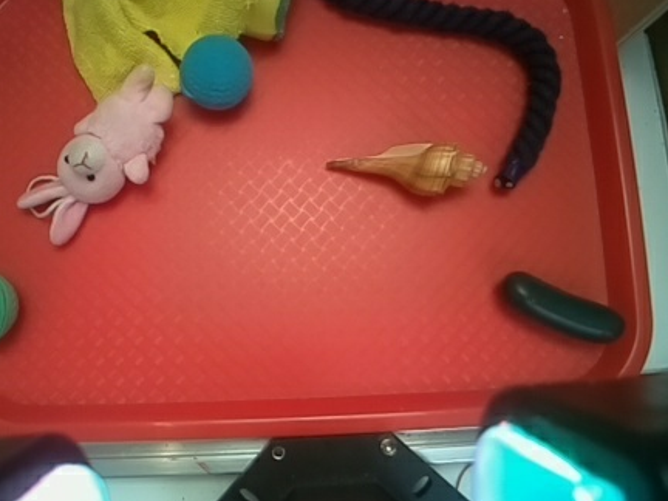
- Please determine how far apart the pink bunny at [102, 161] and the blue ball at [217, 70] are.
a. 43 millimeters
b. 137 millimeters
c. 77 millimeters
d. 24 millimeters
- c. 77 millimeters
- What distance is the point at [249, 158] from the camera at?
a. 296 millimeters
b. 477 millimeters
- a. 296 millimeters
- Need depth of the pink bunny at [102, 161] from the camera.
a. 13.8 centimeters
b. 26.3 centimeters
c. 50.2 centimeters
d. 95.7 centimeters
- b. 26.3 centimeters
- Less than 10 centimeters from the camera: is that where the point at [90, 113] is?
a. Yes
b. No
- b. No
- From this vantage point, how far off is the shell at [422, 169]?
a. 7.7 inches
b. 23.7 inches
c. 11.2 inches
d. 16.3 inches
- c. 11.2 inches
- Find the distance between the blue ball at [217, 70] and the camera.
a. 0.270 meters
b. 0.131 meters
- a. 0.270 meters
